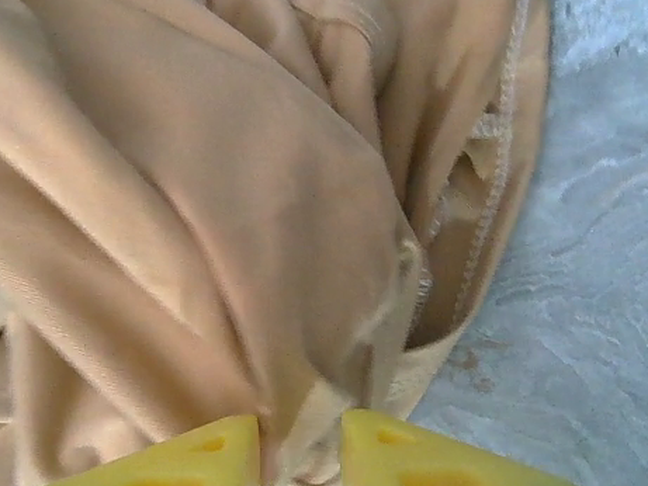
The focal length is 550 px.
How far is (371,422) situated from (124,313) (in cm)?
5.1

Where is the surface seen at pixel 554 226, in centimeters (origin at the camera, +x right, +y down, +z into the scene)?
(5.9, -0.4, 14.3)

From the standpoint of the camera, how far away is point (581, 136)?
0.466 ft

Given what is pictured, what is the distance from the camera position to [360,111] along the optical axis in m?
0.141

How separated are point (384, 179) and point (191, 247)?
4.6cm

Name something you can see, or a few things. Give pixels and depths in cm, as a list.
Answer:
- shirt (194, 176): 10.4 cm

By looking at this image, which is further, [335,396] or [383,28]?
[383,28]

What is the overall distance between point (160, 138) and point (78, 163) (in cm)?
1.7

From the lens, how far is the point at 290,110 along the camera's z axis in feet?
0.384

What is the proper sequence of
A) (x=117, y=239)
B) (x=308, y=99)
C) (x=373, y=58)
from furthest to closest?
(x=373, y=58), (x=308, y=99), (x=117, y=239)

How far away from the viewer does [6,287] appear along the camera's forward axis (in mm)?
105

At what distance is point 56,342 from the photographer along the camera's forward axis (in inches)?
4.06

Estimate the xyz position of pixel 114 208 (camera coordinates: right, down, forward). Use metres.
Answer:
(-0.038, -0.006, 0.097)

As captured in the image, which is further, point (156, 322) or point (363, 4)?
point (363, 4)

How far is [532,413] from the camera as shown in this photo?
140 mm

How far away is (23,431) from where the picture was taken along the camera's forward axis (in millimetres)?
156

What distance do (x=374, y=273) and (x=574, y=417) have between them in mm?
64

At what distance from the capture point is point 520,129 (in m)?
0.147
